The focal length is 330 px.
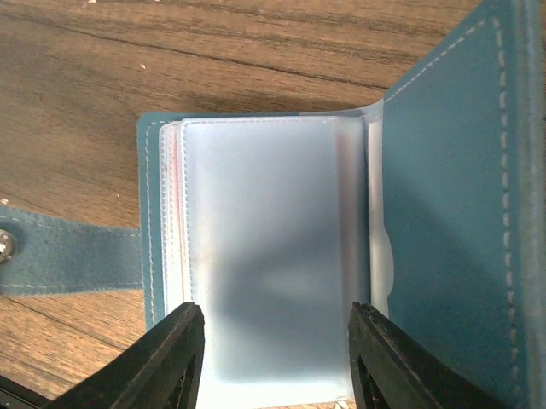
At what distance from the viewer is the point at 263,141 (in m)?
0.105

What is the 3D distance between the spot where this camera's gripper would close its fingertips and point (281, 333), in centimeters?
1.1

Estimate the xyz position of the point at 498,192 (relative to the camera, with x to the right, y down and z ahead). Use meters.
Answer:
(0.038, -0.002, 0.055)

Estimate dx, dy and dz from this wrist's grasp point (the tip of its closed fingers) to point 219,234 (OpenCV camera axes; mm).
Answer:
(-18, -25, 9)

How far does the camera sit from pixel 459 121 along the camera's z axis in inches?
2.54

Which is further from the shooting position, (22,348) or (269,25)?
(22,348)

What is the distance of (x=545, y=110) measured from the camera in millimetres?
50

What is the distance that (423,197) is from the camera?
79mm

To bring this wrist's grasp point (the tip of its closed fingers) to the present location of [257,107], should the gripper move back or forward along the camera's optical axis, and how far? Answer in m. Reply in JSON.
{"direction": "forward", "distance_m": 0.038}

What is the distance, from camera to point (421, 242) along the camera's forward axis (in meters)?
0.081

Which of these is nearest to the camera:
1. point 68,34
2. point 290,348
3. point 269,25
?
point 290,348

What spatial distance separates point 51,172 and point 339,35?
146 millimetres

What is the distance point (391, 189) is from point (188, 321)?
6.7 cm

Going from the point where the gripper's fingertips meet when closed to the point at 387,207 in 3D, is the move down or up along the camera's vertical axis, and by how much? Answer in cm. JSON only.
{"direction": "up", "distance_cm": 3.4}

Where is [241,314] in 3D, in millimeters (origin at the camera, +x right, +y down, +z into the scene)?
(-10, 35, 105)

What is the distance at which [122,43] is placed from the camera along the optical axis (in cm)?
14.8

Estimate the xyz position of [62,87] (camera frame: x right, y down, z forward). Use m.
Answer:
(-0.100, -0.056, 0.158)

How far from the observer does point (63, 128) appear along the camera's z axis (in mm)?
158

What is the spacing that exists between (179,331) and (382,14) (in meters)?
0.124

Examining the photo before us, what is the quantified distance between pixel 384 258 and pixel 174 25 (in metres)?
0.127

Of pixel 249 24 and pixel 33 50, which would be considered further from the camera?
pixel 33 50

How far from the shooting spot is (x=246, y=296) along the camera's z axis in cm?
10.4

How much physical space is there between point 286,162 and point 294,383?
0.070m

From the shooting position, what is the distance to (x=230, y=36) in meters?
0.135

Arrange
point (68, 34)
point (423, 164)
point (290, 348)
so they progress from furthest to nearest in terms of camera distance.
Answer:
point (68, 34), point (290, 348), point (423, 164)

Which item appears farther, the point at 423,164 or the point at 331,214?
the point at 331,214

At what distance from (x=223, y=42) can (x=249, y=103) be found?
1.11 inches
